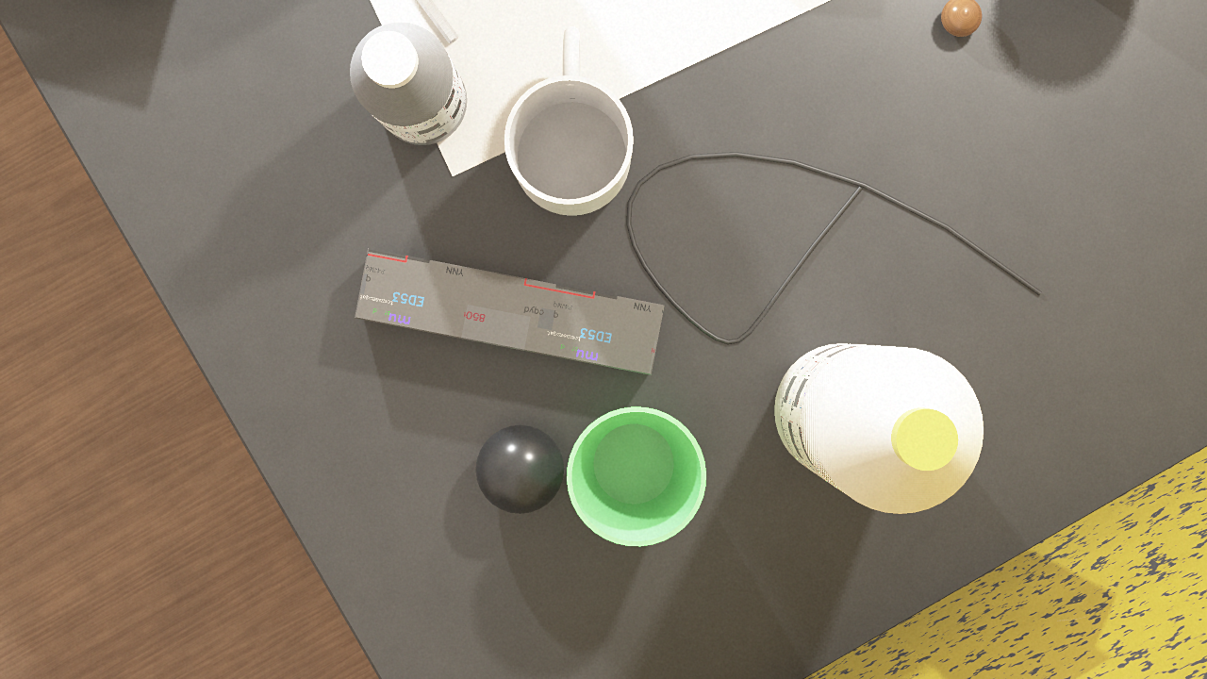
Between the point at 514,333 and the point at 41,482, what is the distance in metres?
0.879

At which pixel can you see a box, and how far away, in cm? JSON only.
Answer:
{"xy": [509, 311], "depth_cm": 112.7}

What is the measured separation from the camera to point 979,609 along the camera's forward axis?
3.598 feet

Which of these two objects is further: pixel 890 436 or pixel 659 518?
pixel 659 518

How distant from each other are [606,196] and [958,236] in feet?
0.790

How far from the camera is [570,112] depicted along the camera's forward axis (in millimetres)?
1164

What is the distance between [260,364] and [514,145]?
8.85 inches

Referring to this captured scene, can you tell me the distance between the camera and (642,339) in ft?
3.698

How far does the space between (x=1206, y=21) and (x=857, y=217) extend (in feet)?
0.863

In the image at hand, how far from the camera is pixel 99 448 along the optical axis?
1820mm

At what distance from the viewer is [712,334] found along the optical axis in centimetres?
116.7

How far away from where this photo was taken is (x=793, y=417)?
105.3 centimetres

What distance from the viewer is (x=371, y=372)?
1.170 metres

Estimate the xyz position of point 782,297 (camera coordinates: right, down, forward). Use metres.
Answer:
(0.118, -0.028, 1.170)

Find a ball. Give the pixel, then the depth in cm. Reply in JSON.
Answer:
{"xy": [520, 469], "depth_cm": 111.4}

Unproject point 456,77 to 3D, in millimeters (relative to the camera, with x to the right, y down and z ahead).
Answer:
(-90, -160, 1087)

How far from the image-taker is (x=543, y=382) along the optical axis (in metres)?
1.170

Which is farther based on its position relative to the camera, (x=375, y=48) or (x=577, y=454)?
(x=577, y=454)

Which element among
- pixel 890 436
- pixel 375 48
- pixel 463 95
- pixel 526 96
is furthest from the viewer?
pixel 463 95
